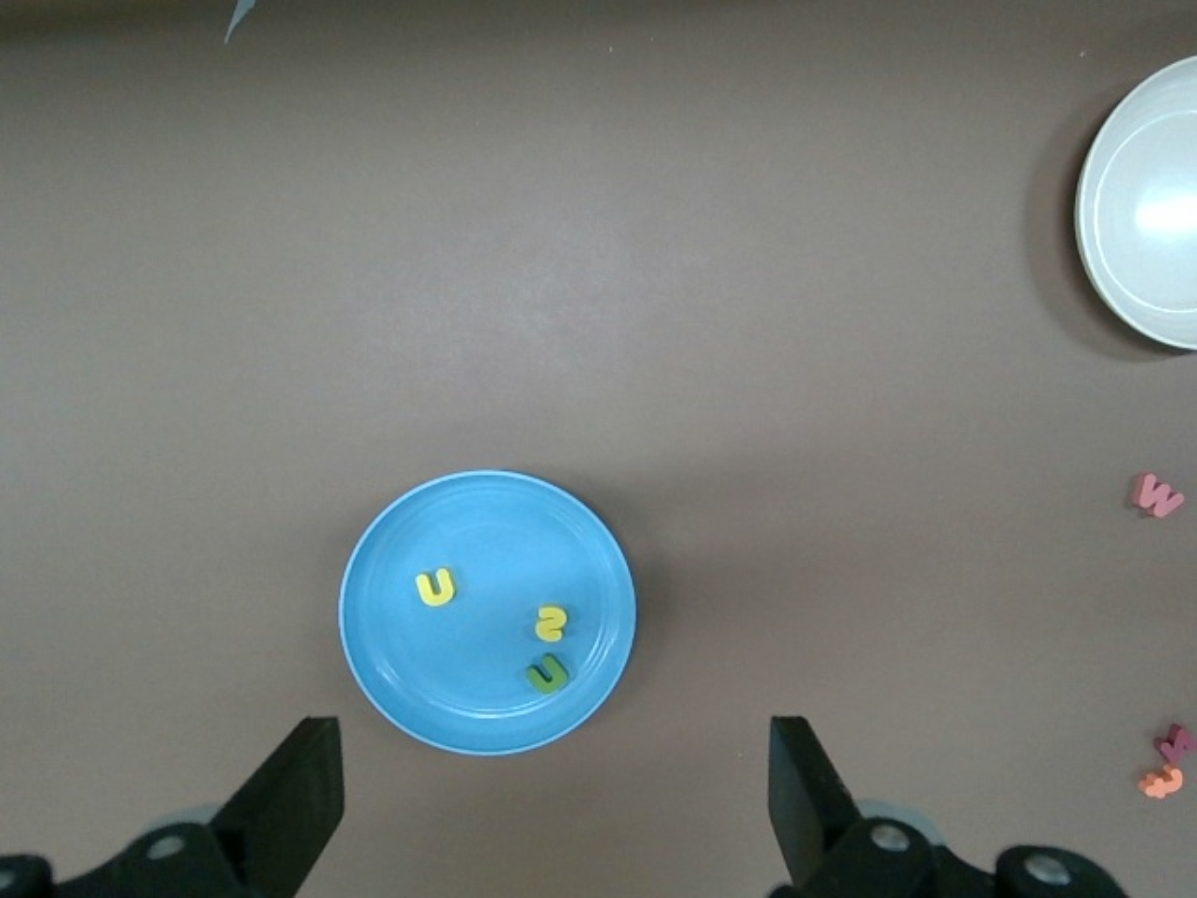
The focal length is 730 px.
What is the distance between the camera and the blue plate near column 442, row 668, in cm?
50.7 cm.
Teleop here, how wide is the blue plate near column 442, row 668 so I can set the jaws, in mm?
198 mm.
